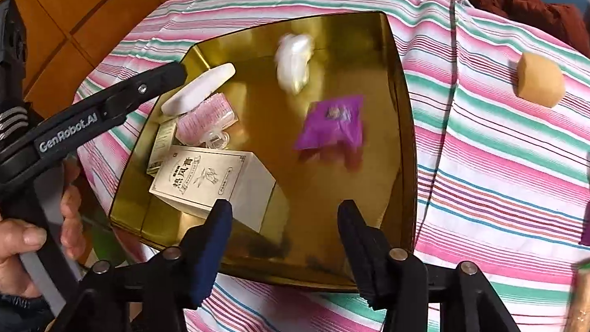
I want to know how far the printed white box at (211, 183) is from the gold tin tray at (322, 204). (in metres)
0.094 m.
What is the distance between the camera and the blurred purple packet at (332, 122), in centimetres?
22.9 cm.
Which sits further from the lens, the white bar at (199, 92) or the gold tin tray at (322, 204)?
The white bar.
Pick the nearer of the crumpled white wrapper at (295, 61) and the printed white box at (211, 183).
The printed white box.
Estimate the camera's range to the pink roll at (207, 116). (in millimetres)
266 mm.
